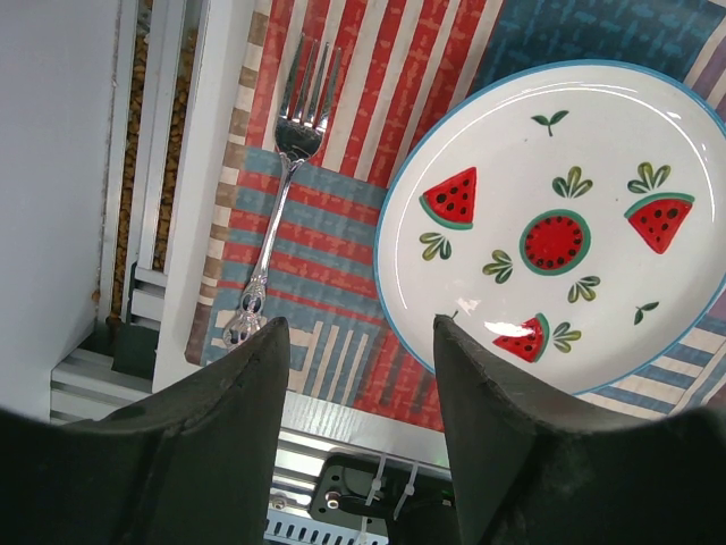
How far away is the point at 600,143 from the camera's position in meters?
0.237

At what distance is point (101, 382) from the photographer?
0.329 metres

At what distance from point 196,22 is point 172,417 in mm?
253

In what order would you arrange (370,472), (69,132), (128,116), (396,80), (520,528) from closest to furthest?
(520,528), (396,80), (69,132), (128,116), (370,472)

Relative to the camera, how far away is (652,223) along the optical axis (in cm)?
25.5

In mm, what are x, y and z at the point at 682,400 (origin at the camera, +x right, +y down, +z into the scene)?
(230, 92, 317)

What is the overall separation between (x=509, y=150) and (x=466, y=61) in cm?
5.1

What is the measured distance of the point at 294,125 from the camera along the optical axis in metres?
0.239

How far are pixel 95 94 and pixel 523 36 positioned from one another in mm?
255

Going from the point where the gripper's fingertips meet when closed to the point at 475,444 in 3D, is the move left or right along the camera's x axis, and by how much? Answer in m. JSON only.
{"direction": "right", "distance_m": 0.025}

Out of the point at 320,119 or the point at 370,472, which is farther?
the point at 370,472

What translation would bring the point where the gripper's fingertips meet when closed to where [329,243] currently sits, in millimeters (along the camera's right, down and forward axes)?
(-20, -37, 123)

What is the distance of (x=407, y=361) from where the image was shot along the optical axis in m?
0.306

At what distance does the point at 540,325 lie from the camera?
0.285 meters

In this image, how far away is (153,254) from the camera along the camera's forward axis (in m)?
0.304

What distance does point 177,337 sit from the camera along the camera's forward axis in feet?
0.993

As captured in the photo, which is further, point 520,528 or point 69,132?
point 69,132

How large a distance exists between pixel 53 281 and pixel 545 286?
320mm

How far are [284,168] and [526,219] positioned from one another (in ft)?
0.468

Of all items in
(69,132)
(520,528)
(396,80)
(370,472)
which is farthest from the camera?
(370,472)

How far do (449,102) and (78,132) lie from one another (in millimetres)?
225

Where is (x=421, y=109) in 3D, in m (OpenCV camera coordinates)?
(0.030, -0.089, 0.239)

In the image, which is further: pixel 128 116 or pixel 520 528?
pixel 128 116

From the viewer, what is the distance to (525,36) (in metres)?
0.222

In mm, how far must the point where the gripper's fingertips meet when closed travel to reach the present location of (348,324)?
147

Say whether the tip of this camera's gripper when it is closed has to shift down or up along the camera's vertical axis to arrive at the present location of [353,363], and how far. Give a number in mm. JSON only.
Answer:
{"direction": "down", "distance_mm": 44}

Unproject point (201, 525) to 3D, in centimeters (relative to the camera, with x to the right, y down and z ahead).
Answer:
(-2.8, 4.3, 7.4)
